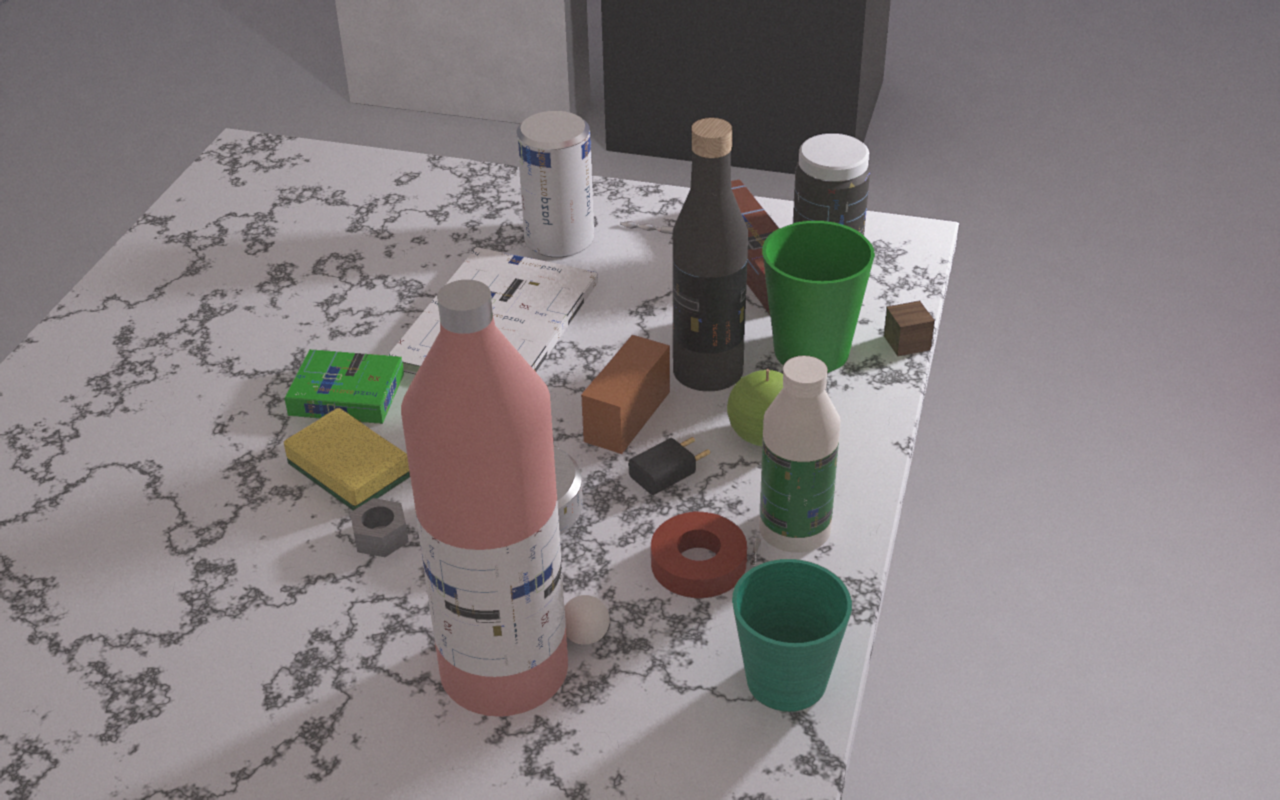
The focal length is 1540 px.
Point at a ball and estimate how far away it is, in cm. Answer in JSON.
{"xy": [586, 619], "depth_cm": 104.9}
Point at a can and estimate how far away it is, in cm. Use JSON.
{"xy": [556, 183], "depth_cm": 138.6}
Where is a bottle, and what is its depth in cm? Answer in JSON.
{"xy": [799, 460], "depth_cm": 108.0}
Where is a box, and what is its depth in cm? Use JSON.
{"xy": [345, 385], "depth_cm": 126.6}
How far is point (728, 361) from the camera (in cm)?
127.0
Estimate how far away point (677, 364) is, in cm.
128.6
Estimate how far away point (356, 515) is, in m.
1.145
